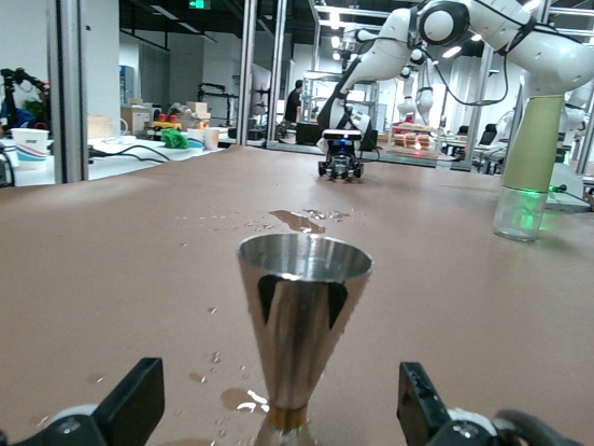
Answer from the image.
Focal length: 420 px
the camera and pixel (356,317) more than 60 cm apart? True or false?
Answer: False
closer one? pixel (168,319) / the conical steel jigger located at (302,318)
Answer: It's the conical steel jigger located at (302,318).
What is the depth value of pixel (504,236)? No need to be exact.
Answer: Pixel (504,236) sits about 70 cm away.
Could you estimate how far pixel (243,430) is from the camera? No need to be exact.
Answer: That's 22 cm.
Can you tell how far pixel (37,155) is from the camera? No need to be exact.
Answer: About 96 cm.
I'd like the distance from the camera to pixel (474,409). No need to be exact.
Answer: Somewhere near 25 cm.
What depth would a depth sensor at the camera report for pixel (485,295)? No need to be exact.
Answer: Close to 44 cm.
